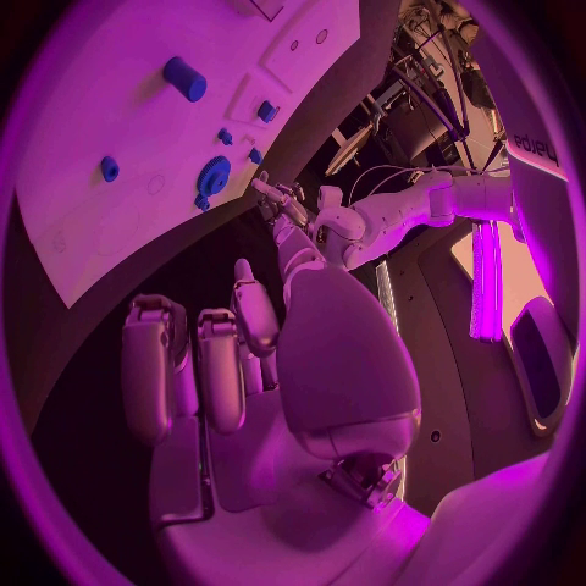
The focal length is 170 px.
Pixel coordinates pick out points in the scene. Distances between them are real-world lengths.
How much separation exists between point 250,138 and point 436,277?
2.469 meters

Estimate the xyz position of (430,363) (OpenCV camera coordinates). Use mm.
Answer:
(1417, 564, 1224)

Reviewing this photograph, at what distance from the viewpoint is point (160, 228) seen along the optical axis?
0.666ft

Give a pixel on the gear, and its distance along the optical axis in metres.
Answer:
(214, 173), 0.212 metres

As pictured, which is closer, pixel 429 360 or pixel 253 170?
pixel 253 170

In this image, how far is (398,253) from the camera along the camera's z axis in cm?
255.7

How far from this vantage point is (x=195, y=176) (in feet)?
0.646

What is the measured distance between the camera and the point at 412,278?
2007 mm

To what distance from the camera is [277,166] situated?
1.463 feet

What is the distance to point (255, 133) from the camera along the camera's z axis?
23.1 cm

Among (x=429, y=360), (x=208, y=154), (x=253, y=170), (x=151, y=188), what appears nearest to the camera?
(x=151, y=188)

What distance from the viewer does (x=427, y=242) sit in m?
2.091

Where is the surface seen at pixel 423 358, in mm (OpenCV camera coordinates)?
(1392, 544, 1316)

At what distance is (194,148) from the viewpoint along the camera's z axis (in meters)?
0.155

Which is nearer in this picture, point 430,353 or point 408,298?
point 430,353

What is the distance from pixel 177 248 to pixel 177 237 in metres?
0.036

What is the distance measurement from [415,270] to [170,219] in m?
2.783

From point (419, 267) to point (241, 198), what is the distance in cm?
262.3
